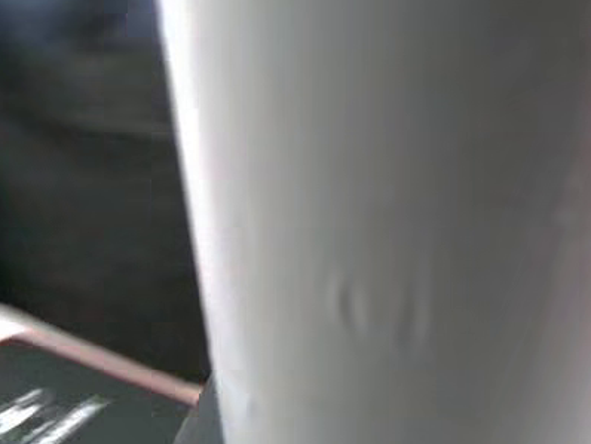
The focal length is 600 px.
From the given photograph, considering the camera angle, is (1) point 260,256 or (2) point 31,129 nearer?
(1) point 260,256

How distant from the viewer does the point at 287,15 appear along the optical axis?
6.2cm

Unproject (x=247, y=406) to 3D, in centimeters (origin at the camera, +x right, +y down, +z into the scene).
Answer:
(-0.7, 2.6, 8.6)

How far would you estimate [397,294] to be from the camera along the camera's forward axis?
0.227 ft

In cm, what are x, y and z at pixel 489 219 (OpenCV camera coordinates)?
(2.1, 0.0, 6.6)

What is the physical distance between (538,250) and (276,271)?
0.100 feet

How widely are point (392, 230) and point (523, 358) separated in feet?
0.076

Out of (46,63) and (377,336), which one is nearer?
(377,336)

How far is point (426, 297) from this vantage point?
0.069 meters

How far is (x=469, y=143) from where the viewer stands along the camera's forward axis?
0.205 feet

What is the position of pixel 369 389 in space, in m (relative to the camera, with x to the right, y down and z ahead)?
(0.009, 0.021, 0.074)

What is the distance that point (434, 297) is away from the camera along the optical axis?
69mm

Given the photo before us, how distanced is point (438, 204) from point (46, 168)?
831mm

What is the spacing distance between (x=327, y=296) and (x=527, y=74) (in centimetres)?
3.3

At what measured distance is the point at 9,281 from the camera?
89.7 centimetres

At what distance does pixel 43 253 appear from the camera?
2.814 feet

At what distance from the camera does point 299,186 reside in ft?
0.223

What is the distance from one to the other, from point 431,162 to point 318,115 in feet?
0.043

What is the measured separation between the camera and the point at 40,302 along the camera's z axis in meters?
0.897

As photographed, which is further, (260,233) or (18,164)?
(18,164)

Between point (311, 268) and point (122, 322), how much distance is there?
863 millimetres
